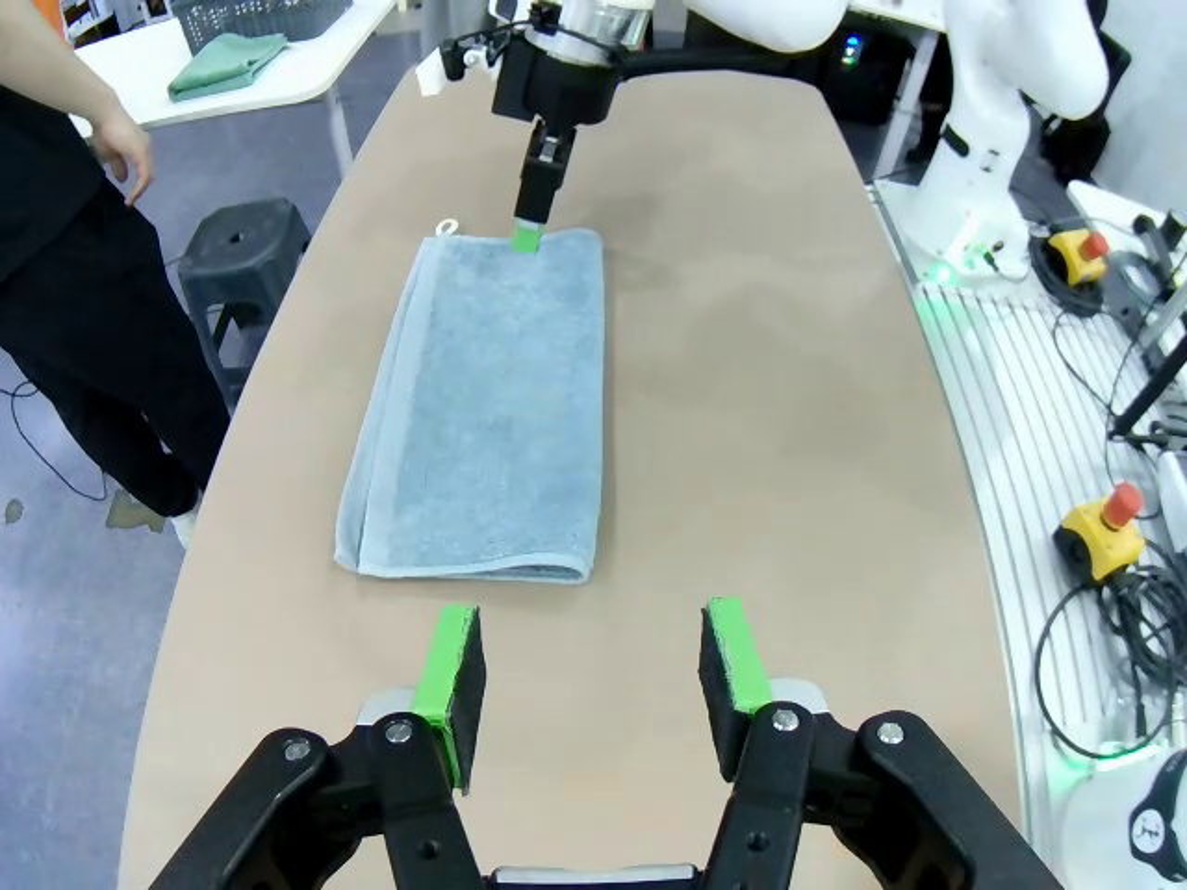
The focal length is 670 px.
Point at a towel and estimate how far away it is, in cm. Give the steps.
Location: (475, 471)
Edges: (370, 400), (602, 407)
Size in the image = sqrt((602 - 370)^2 + (407 - 400)^2) = 232 px
True size ≈ 18.1 cm
Distance = focal length * true size / size in the image = 670 * 18.1 / 232 = 52.3 cm
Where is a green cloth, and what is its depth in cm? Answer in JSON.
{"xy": [229, 63], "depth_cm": 83.4}
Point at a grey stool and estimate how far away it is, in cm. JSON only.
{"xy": [236, 267], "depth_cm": 127.1}
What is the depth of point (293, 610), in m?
0.41
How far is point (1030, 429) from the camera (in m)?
0.70
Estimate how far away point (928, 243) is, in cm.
83.3
